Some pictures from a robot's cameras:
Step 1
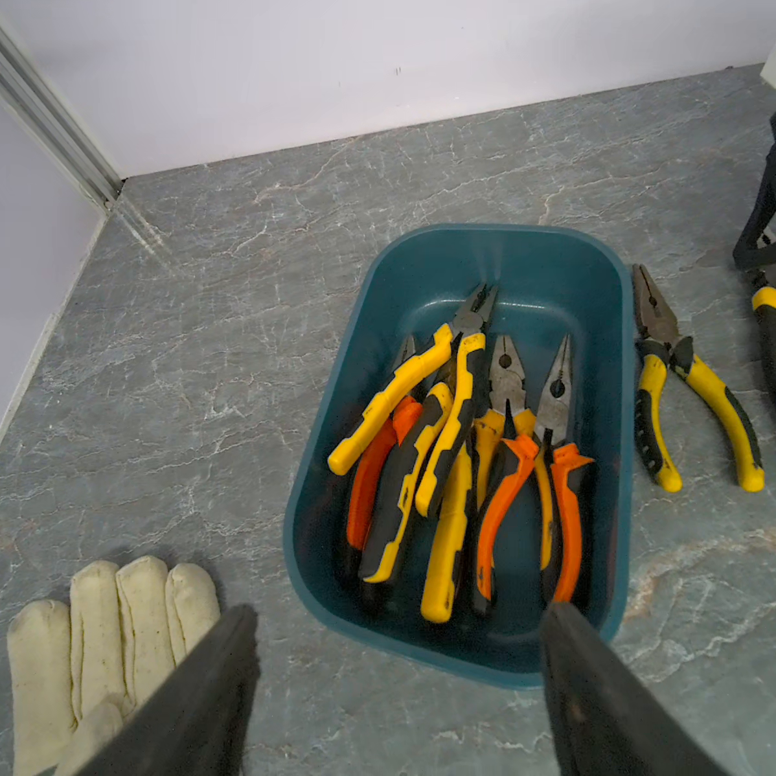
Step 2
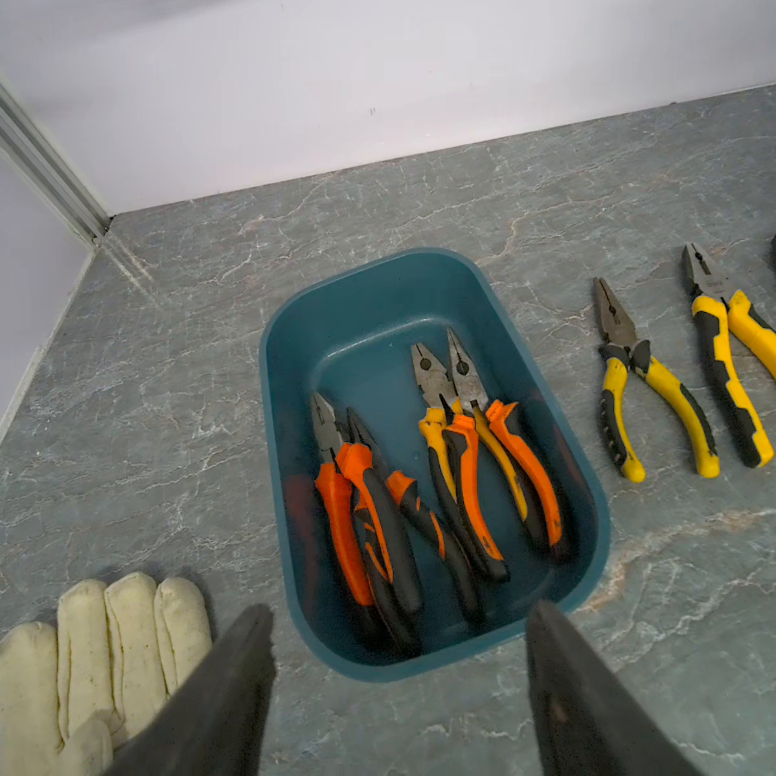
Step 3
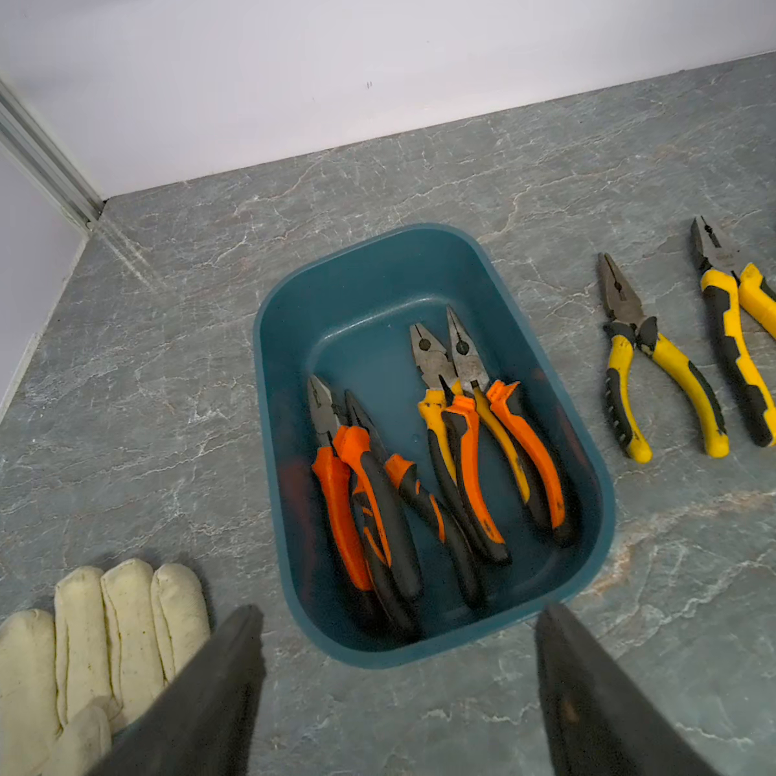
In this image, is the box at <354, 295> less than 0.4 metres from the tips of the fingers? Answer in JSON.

{"value": true}

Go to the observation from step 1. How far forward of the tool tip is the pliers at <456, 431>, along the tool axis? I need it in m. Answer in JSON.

{"value_m": 0.151}

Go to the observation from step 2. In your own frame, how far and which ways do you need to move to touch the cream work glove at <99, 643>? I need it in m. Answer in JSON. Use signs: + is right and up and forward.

{"right_m": -0.184, "up_m": -0.175, "forward_m": 0.114}

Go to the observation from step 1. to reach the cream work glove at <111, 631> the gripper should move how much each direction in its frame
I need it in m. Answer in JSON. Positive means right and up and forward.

{"right_m": -0.174, "up_m": -0.166, "forward_m": 0.115}

